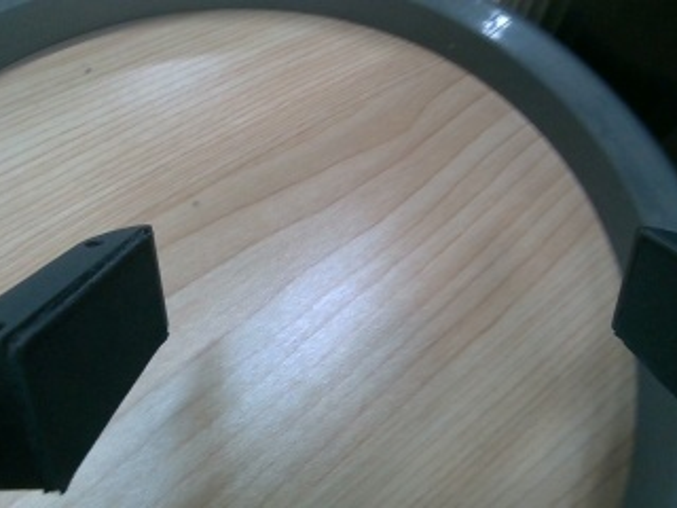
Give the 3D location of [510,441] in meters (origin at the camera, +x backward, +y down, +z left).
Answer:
(-0.113, 0.047, -0.044)

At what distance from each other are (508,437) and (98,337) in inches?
3.79

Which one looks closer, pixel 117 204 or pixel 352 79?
pixel 117 204

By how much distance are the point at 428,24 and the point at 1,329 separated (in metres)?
0.17

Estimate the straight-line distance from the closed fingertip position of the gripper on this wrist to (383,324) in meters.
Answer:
0.03

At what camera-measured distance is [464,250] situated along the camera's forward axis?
13.8cm

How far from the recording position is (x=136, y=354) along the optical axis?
0.08 metres

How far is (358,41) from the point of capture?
0.18 metres

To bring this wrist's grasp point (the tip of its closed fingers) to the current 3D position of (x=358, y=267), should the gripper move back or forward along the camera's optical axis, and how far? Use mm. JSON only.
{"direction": "forward", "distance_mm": 27}

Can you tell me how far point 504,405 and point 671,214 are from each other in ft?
0.24

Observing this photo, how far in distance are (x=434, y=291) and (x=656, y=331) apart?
60mm

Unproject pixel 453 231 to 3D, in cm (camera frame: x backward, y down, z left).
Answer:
(-14.1, -0.7, -3.6)

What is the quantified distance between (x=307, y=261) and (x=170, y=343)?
0.04 metres

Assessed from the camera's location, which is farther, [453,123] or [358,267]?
[453,123]

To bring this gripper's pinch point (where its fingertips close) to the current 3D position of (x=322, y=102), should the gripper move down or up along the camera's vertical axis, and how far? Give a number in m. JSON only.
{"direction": "up", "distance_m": 0.049}

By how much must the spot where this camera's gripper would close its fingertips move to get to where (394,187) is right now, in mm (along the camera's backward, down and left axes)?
(-40, -17, -8)

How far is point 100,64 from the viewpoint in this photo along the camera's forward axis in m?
0.17

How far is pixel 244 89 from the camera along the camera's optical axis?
0.17m

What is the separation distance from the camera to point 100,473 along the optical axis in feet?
0.35

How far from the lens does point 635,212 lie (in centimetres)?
13.2

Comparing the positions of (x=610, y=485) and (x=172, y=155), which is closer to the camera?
(x=610, y=485)

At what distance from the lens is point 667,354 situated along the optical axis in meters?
0.08

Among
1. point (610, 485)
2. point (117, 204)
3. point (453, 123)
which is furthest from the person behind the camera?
point (453, 123)

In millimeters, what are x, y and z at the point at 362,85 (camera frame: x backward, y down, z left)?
(-168, -62, -9)

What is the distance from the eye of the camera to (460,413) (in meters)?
0.12

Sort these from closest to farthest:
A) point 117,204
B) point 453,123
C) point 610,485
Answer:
point 610,485, point 117,204, point 453,123

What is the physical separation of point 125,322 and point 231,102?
10.6 cm
